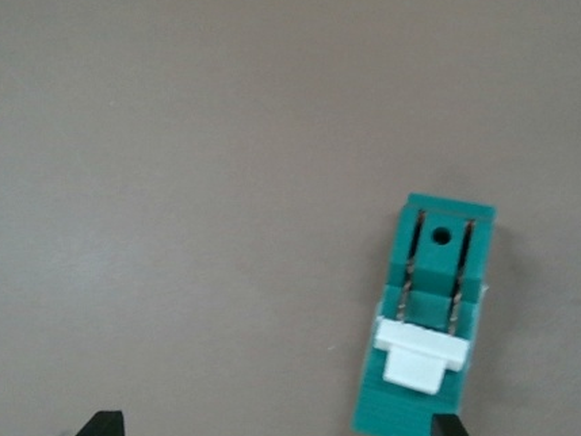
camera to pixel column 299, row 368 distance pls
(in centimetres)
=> 26.8
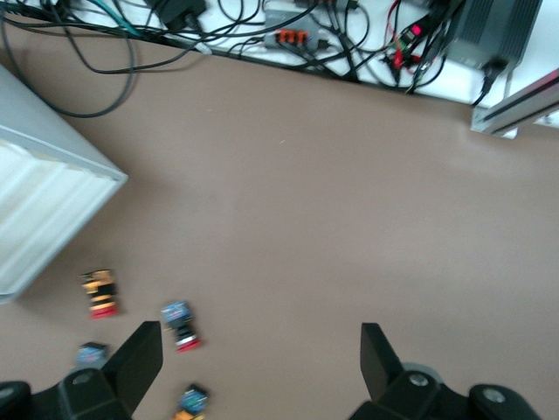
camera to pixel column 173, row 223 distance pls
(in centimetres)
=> 57.6
